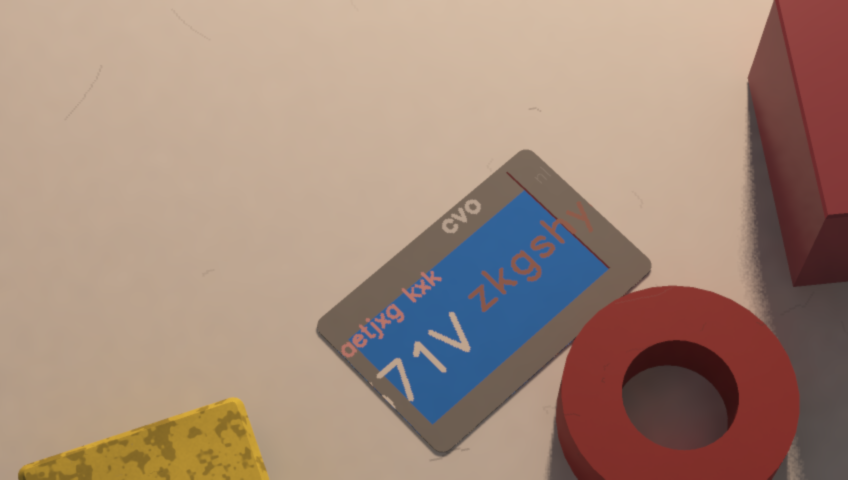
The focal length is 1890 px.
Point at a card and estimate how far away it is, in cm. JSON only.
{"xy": [483, 299], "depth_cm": 54.6}
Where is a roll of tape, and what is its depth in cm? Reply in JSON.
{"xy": [696, 346], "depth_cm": 52.3}
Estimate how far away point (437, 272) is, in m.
0.549
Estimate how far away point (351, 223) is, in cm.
55.7
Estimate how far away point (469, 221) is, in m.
0.557
